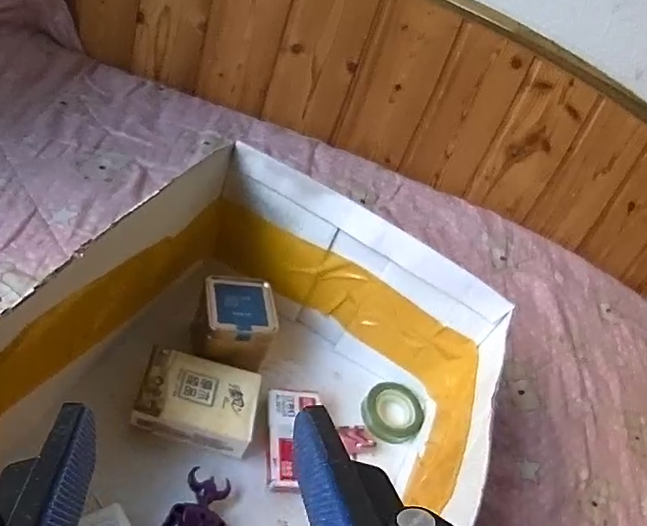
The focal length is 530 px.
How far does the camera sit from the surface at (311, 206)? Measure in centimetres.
35.3 centimetres.
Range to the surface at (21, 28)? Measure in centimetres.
It's about 53.7 centimetres away.
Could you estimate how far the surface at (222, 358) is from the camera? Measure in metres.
Depth: 0.344 metres.
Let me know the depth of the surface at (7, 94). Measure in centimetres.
About 49.3 centimetres.
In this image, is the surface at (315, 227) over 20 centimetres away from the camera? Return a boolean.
true
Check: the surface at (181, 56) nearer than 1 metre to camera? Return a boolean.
true
